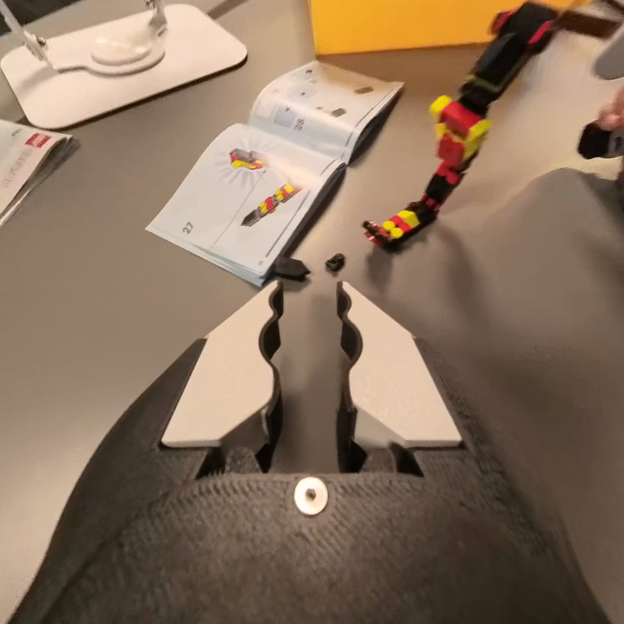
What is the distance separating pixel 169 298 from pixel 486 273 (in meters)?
0.218

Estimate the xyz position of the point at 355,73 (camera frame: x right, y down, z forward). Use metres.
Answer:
(0.046, -0.255, 0.287)

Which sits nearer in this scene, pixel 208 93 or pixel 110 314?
pixel 110 314

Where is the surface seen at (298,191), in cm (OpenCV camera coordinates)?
(-1.0, -9.1, 20.2)

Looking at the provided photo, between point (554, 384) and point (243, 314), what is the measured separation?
182 millimetres

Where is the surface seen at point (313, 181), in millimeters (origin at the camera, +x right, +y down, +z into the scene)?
(1, -99, 204)

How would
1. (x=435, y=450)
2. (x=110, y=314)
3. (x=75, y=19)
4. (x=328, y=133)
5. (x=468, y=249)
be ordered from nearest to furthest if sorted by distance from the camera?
1. (x=435, y=450)
2. (x=110, y=314)
3. (x=468, y=249)
4. (x=328, y=133)
5. (x=75, y=19)

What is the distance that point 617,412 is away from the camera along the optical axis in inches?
5.98

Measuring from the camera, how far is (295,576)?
0.135 ft

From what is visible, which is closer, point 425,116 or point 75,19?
point 425,116

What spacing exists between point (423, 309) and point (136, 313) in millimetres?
187

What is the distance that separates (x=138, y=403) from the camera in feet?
0.238

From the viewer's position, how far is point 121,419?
0.071 m

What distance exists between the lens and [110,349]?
166 millimetres

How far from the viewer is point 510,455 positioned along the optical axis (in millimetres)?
60

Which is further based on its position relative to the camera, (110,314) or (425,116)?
(425,116)

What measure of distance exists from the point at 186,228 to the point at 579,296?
27.9 cm

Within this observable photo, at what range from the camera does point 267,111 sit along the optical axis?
0.793ft

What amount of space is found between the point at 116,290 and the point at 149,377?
6.8cm

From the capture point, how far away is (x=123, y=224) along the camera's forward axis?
204mm

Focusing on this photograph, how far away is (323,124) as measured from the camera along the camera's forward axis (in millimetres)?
230

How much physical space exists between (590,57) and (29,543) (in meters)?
0.622

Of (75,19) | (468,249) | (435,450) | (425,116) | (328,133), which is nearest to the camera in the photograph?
(435,450)
